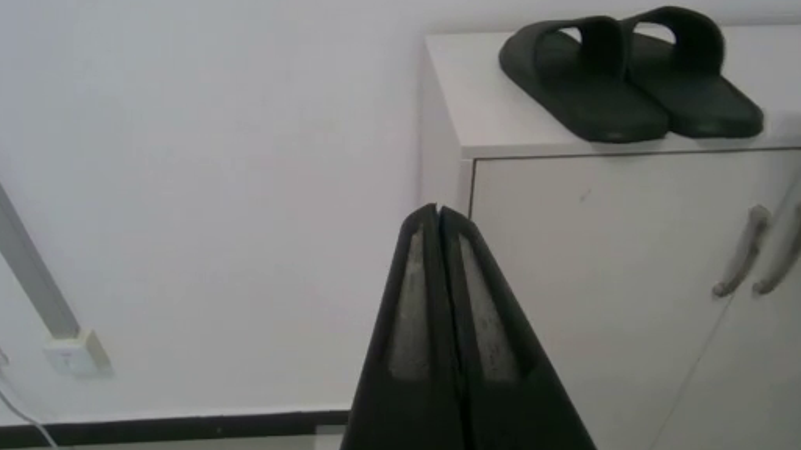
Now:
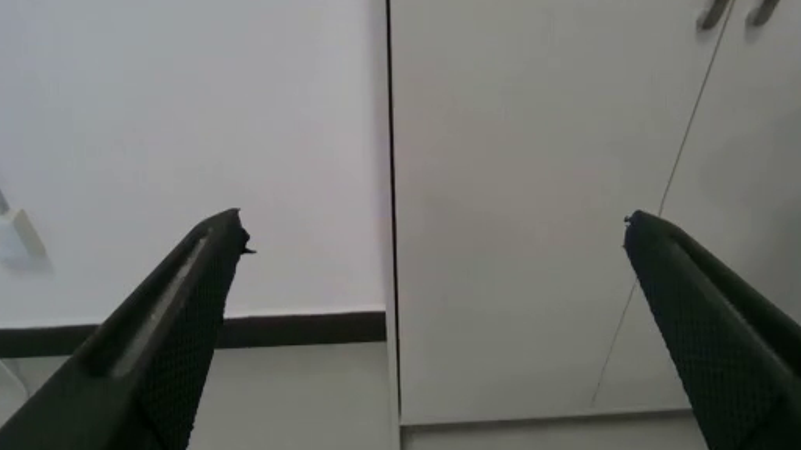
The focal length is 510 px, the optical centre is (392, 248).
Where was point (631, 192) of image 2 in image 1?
[650, 392]
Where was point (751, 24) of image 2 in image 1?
[759, 292]
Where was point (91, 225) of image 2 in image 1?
[154, 343]
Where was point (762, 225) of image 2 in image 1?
[757, 407]
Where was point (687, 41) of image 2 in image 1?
[703, 304]
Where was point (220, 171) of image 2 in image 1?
[275, 302]
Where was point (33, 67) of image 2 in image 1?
[114, 226]
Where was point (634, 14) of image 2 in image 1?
[664, 289]
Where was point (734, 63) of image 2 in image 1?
[741, 313]
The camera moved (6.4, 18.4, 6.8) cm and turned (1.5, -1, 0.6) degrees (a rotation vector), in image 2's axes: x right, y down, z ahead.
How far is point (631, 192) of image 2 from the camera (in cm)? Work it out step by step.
Same point in image 1: (650, 392)
Lens distortion: small
Without the rotation = (650, 392) rotated by (-1.5, 1, -0.6) degrees = (665, 405)
Disparity in y = 405 - 192 = 213 px
Pixels from centre = 405 - 248 = 157 px
Depth = (focal length · move down - pixels from centre · move ahead) / disparity = (510 · 18.4 - 157 · 6.8) / 213 = (9384 - 1067.6) / 213 = 8316.4 / 213 = 39.0 cm
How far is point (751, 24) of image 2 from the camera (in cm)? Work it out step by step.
Same point in image 1: (759, 292)
Lens distortion: too large to triangulate
Depth by eye ≈ 31.8 cm
